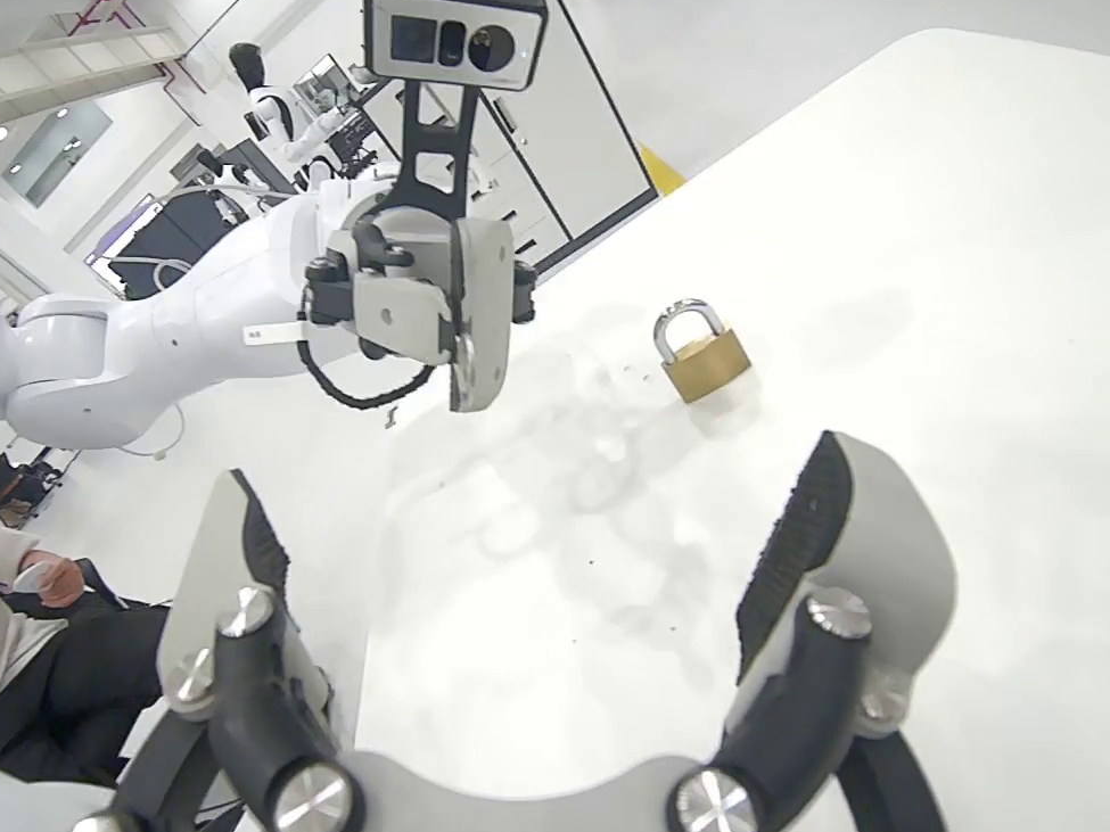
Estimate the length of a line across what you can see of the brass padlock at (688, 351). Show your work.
Actual size ≈ 4.3 cm
Edges: (663, 367), (728, 328)
Size in pixels = sqrt((728 - 663)^2 + (367 - 328)^2) = 76 px
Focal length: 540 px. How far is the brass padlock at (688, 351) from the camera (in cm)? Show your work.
Depth = focal length * actual size / size in pixels = 540 * 4.3 / 76 = 30.6 cm
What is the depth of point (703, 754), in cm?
21.2
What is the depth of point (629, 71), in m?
3.297
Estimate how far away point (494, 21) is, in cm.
20.0
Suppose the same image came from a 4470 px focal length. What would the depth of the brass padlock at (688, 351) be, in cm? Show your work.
Depth = focal length * actual size / size in pixels = 4470 * 4.3 / 76 = 252.9 cm
